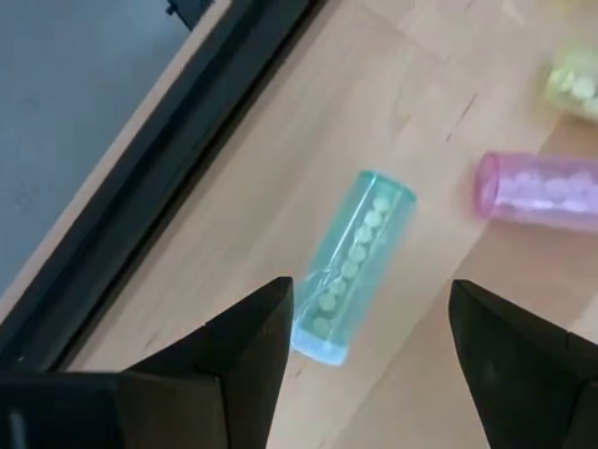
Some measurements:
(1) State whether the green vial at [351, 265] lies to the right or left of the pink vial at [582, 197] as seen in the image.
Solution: left
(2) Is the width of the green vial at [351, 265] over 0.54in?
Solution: yes
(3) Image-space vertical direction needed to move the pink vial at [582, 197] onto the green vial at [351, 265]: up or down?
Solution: down
